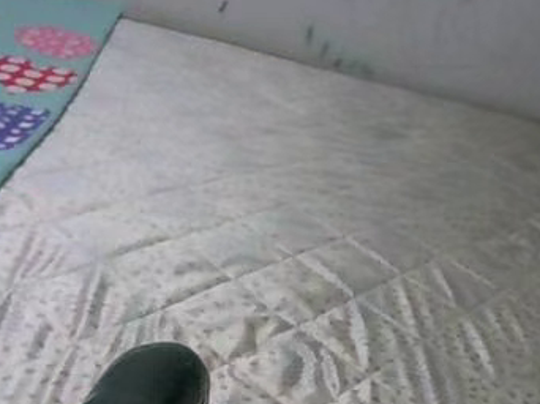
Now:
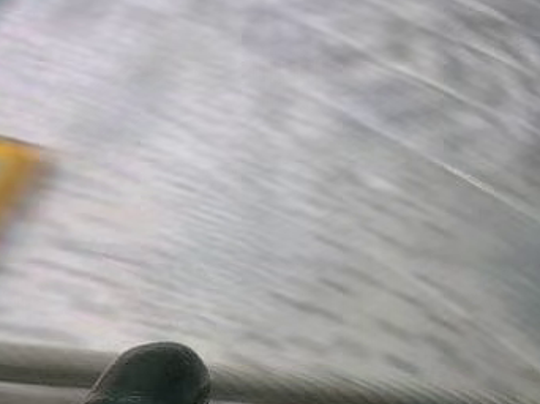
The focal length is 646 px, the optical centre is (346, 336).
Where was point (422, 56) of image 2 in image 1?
[270, 353]
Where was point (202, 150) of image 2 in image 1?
out of view
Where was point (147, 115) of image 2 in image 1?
out of view
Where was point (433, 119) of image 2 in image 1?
out of view
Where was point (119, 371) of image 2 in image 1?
on the gripper
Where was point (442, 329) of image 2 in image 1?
out of view
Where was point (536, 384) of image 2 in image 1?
out of view
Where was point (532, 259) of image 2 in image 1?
out of view
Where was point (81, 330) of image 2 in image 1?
out of view
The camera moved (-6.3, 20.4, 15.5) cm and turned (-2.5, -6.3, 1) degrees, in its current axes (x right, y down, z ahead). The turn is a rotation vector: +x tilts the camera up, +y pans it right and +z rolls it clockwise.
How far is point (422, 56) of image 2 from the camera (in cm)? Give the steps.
In image 1: (270, 353)
Lens distortion: small
Corrected for the turn = (270, 353) rotated by (2.5, 6.3, -1) degrees = (341, 325)
Parallax in y = 325 − 56 = 269 px
Pixels from centre = 325 − 336 = -11 px
Depth = (focal length × move down − pixels from centre × move ahead) / parallax = (646 × 20.4 − (-11) × 15.5) / 269 = (13178.4 − (-170.5)) / 269 = 13348.9 / 269 = 49.6 cm
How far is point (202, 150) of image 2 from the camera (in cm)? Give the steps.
In image 1: out of view, so can't triangulate
Estimated depth ≈ 32.8 cm
